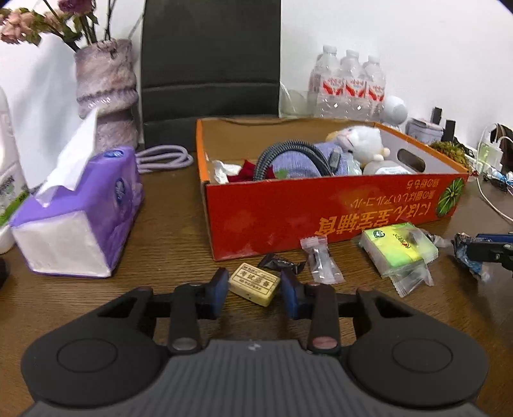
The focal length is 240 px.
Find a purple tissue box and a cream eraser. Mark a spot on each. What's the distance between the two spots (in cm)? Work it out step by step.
Purple tissue box: at (80, 215), depth: about 13.4 cm
Cream eraser: at (254, 284), depth: about 16.2 cm
Gap in the image plane: about 13.0 cm
Depth gap = 16.2 - 13.4 = 2.8 cm
Total distance = sqrt(gap in the image plane^2 + depth gap^2) = sqrt(13.0^2 + 2.8^2) = 13.3 cm
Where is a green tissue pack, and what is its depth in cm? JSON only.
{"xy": [398, 247], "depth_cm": 18.0}
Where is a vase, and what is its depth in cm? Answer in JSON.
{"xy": [107, 93], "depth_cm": 33.6}
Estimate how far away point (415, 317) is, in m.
0.063
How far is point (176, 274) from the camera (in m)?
0.182
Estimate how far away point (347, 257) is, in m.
0.201
